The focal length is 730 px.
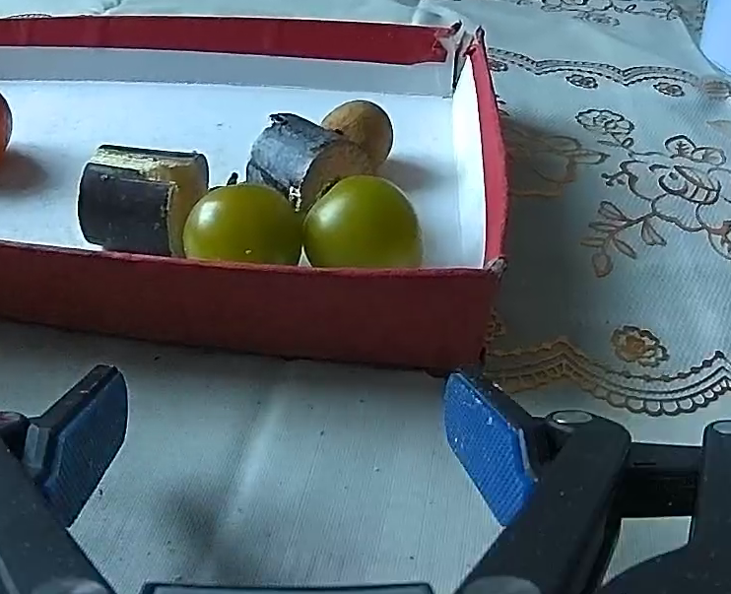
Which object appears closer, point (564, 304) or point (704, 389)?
point (704, 389)

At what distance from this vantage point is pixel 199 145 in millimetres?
293

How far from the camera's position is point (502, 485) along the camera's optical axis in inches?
4.26

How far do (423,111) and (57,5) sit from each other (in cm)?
30.2

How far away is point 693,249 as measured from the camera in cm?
25.8

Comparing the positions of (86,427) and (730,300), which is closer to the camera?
(86,427)

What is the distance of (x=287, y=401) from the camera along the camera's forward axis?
190 mm

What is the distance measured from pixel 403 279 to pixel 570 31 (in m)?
0.355

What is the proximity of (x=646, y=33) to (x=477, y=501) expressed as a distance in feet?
1.365

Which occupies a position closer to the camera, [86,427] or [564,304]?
[86,427]

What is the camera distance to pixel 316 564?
152mm

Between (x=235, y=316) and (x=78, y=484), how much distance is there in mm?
91

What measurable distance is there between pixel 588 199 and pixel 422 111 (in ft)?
0.289

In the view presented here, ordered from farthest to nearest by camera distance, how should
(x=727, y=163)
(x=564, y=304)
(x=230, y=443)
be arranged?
1. (x=727, y=163)
2. (x=564, y=304)
3. (x=230, y=443)

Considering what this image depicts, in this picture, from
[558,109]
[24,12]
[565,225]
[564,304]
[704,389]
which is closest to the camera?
[704,389]

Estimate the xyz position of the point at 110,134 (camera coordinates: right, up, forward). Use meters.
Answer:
(-0.109, 0.069, 0.297)

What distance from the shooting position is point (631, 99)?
1.223 ft

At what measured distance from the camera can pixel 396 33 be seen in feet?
1.070

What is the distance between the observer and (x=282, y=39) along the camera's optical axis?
0.329 m

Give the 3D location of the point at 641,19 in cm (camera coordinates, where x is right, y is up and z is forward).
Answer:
(21.2, 20.0, 49.7)

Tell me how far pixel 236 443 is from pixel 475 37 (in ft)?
0.727

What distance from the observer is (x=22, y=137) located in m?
0.292

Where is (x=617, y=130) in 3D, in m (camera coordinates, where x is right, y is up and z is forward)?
(0.125, 0.078, 0.342)
